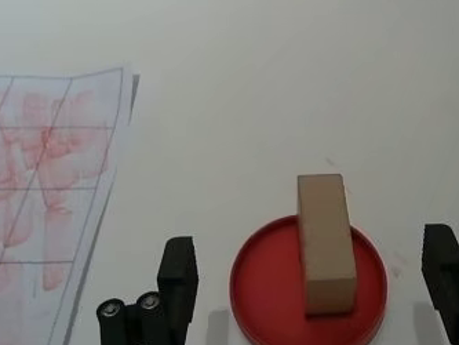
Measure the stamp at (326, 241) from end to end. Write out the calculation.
Actual size ~ 5.6 cm
Opposite edges: (321, 175), (333, 315)
Apparent size = sqrt((333 - 321)**2 + (315 - 175)**2) = 141 px
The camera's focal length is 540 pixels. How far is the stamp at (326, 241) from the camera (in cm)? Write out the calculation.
Depth = focal length * actual size / apparent size = 540 * 5.6 / 141 = 21.4 cm
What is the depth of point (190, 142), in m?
0.295
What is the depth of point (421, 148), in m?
0.291
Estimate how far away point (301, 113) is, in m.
0.309
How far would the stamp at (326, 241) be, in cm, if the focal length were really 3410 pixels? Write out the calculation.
Depth = focal length * actual size / apparent size = 3410 * 5.6 / 141 = 135.4 cm
